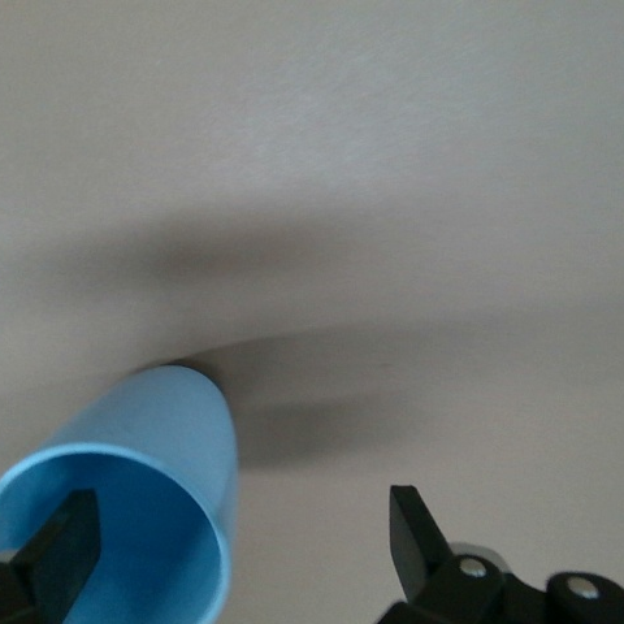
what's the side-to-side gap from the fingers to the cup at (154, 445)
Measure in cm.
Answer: Left 2.7 centimetres.
